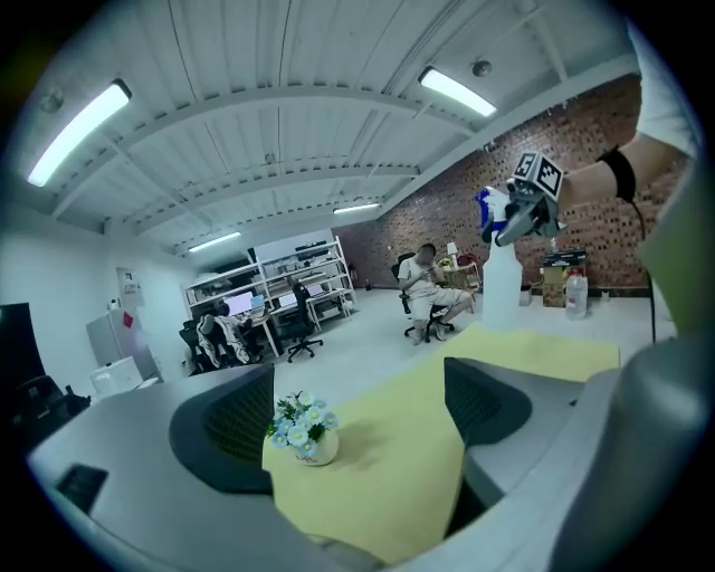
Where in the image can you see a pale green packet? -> I can't tell, because I don't see any pale green packet.
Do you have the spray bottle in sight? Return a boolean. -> True
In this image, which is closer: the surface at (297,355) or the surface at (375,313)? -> The surface at (297,355)
